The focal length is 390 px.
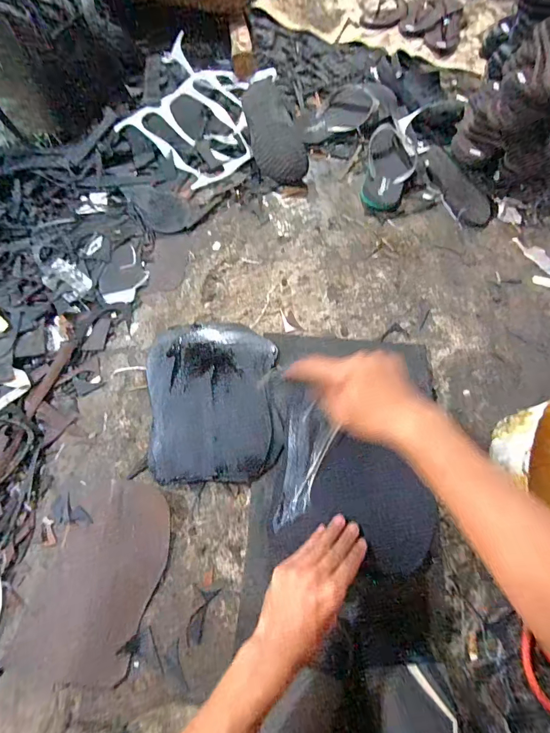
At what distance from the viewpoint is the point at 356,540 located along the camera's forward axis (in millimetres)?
456

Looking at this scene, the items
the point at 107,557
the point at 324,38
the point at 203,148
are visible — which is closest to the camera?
the point at 107,557

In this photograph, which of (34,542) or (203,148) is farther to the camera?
(203,148)

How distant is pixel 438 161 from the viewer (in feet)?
2.834

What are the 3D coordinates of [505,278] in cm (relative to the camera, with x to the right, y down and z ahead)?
(46.8, -17.9, 78.1)

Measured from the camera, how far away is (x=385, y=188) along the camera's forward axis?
0.840 m

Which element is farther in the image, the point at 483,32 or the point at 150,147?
the point at 483,32

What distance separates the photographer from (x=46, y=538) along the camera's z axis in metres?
0.581

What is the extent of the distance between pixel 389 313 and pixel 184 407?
42.2 cm

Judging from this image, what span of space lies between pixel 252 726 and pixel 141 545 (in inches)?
11.46

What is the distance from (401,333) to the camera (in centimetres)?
72.7

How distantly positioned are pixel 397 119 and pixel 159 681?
3.720 feet

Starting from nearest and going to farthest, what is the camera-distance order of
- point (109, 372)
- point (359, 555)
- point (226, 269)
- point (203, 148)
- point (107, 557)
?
point (359, 555), point (107, 557), point (109, 372), point (226, 269), point (203, 148)

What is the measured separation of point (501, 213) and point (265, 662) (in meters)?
0.932

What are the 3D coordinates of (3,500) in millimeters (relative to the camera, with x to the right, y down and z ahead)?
(-431, 213, 612)

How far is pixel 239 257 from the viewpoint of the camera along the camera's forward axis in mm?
773

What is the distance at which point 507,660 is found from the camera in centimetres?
52.1

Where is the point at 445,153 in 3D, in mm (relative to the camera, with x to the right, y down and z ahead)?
(386, -481, 870)

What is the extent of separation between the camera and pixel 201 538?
56.5 cm

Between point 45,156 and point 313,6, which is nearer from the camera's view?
point 45,156

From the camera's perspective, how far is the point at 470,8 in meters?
1.130

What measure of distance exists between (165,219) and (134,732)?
81.9 centimetres

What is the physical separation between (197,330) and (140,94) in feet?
1.981
